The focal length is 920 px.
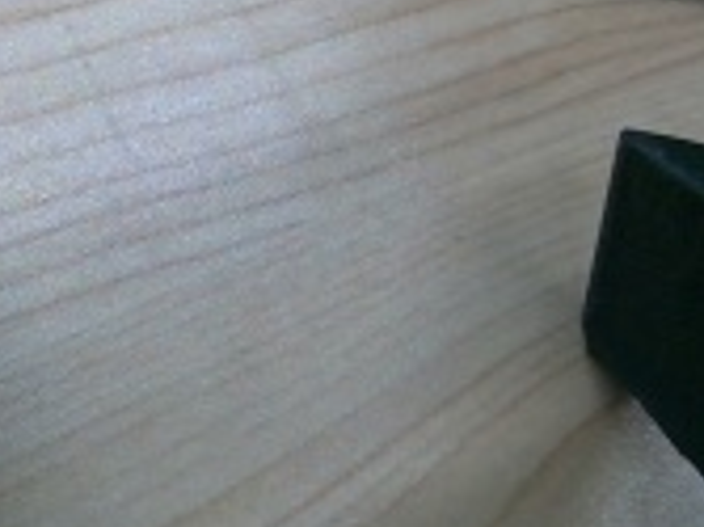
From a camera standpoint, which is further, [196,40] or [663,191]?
[196,40]

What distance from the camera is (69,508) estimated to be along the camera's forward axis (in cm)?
9.0

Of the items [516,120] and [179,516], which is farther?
[516,120]

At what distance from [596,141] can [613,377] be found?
29mm

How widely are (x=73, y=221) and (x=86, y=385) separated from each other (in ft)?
0.063

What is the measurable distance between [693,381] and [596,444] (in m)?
0.020

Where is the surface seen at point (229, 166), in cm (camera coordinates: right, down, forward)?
(-1.5, -1.1, 10.7)

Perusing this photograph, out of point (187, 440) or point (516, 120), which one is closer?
point (187, 440)

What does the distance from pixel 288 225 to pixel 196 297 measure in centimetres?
1.4

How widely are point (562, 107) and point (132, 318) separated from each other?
0.059 m

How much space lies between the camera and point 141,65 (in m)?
0.110

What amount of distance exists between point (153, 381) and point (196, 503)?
0.044 feet

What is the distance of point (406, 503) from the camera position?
3.82 inches

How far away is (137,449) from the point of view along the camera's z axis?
3.68 inches

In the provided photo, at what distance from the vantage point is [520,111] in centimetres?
11.7

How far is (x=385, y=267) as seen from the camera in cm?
10.6

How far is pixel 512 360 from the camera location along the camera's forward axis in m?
0.105

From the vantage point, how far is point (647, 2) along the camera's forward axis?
126 millimetres

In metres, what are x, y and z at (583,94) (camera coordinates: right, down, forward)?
(0.028, -0.021, 0.119)

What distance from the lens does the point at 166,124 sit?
0.108 meters

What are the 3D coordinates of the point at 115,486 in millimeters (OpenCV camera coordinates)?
(-24, 23, 92)
